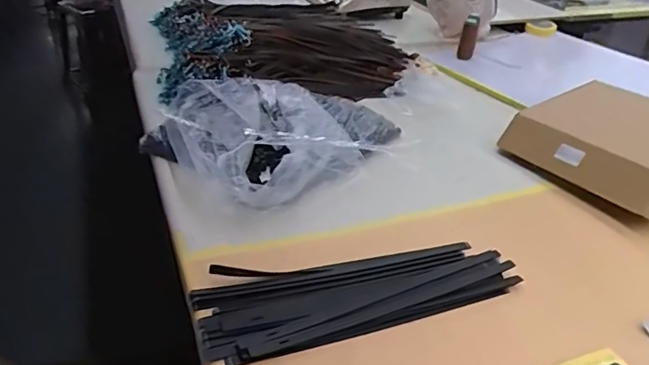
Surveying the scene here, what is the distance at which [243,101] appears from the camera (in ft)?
3.515

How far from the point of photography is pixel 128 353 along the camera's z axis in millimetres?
1147

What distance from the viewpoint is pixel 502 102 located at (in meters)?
1.235

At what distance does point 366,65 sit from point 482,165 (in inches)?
16.49

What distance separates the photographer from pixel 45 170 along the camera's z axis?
56.99 inches

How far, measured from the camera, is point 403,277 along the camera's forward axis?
732 millimetres

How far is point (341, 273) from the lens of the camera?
29.12 inches

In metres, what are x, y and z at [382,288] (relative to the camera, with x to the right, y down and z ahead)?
(0.079, 0.145, 0.711)

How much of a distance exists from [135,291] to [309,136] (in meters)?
0.551

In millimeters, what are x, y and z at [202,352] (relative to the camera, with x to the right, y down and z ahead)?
(-143, 198, 610)

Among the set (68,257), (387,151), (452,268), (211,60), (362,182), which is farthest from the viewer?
(68,257)

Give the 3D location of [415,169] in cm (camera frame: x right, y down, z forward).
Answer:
(17.6, -2.5, 100.9)

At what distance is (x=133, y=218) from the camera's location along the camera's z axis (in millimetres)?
1240

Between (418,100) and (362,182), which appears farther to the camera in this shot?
(418,100)

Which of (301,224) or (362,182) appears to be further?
(362,182)

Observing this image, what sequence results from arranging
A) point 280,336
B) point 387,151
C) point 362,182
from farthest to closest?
point 387,151, point 362,182, point 280,336

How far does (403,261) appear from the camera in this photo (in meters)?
0.766

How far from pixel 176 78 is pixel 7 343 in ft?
2.581

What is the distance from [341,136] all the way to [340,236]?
26.1 centimetres

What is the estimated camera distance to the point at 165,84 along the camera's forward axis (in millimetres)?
1214

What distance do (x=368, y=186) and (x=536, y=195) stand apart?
326mm

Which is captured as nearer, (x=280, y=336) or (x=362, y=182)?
(x=280, y=336)

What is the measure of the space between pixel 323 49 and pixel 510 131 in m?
0.476
